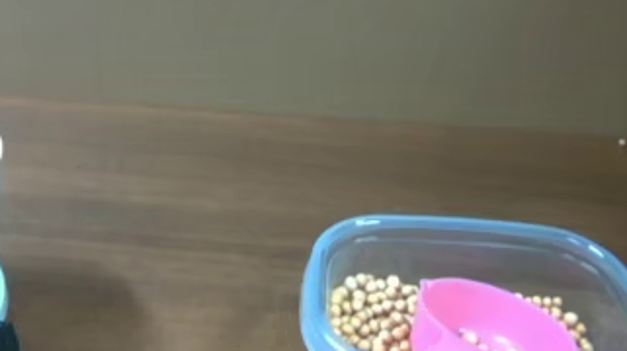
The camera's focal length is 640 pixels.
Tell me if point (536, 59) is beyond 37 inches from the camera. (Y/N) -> N
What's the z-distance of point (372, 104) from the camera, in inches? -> 24.7 inches
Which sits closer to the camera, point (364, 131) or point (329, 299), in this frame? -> point (329, 299)
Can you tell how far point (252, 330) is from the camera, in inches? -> 14.5 inches
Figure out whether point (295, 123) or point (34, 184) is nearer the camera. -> point (34, 184)
